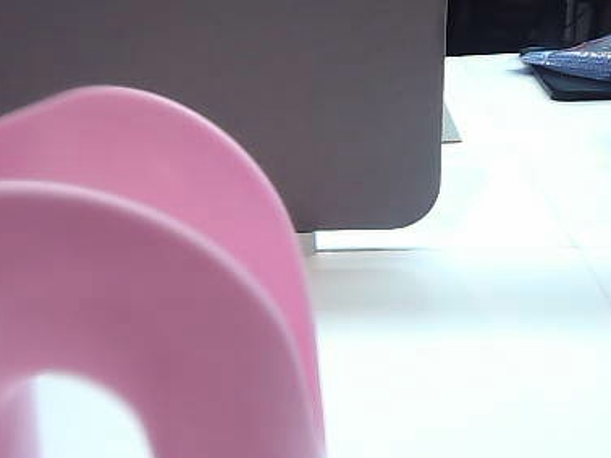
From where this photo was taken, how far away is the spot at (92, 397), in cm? ~40.7 centimetres
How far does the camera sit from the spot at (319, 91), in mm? ~504 millimetres
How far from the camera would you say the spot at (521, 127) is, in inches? ~33.2 inches
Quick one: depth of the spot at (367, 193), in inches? ~21.1 inches
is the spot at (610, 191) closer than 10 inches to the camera no
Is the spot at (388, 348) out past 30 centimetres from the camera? yes
